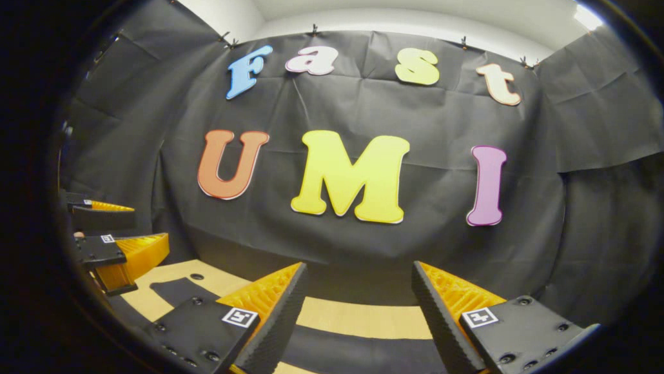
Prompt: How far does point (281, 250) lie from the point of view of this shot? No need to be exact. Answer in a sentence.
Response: Looking through the camera, point (281, 250) is about 66 centimetres away.

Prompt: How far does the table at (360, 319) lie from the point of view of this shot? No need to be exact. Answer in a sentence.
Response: Looking through the camera, the table at (360, 319) is about 52 centimetres away.

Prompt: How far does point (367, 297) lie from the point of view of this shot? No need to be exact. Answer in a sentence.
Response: Looking through the camera, point (367, 297) is about 64 centimetres away.

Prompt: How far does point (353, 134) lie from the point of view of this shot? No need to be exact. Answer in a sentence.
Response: Looking through the camera, point (353, 134) is about 71 centimetres away.

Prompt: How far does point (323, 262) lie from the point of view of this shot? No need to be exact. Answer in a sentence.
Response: Looking through the camera, point (323, 262) is about 66 centimetres away.

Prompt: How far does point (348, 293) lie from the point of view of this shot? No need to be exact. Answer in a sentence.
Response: Looking through the camera, point (348, 293) is about 65 centimetres away.

